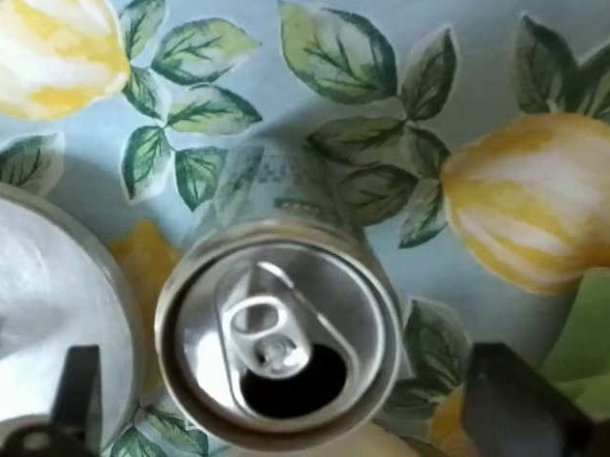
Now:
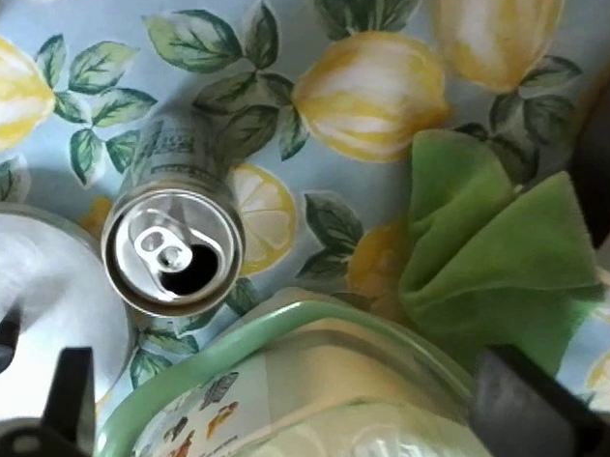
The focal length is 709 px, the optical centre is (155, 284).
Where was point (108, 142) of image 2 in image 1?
[180, 153]
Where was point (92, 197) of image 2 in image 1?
[135, 217]
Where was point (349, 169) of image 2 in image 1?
[483, 286]
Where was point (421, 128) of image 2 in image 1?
[599, 262]
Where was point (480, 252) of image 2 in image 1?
out of view
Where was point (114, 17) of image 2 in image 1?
out of view
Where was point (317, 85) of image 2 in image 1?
[481, 164]
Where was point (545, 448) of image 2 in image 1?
on the gripper
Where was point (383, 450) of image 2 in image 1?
out of view
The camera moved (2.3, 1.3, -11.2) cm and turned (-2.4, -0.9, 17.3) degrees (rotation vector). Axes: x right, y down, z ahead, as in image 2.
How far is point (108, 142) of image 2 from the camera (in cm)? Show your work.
Match in image 1: (180, 153)
Lens distortion: small
Without the rotation = (180, 153) rotated by (2.4, 0.9, -17.3) degrees = (146, 119)
Parallax in x = 146 − 108 = 38 px
Pixels from centre = 146 − 155 = -9 px
Depth = (focal length × move right − pixels from centre × move ahead) ÷ parallax = (709 × 2.3 − (-9) × (-11.2)) ÷ 38 = (1630.7 − 100.8) ÷ 38 = 1529.9 ÷ 38 = 40.3 cm
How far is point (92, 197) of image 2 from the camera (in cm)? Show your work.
Match in image 1: (135, 217)
Lens distortion: small
Without the rotation = (135, 217) rotated by (2.4, 0.9, -17.3) degrees = (122, 195)
Parallax in x = 122 − 92 = 30 px
Pixels from centre = 122 − 155 = -33 px
Depth = (focal length × move right − pixels from centre × move ahead) ÷ parallax = (709 × 2.3 − (-33) × (-11.2)) ÷ 30 = (1630.7 − 369.6) ÷ 30 = 1261.1 ÷ 30 = 42.0 cm
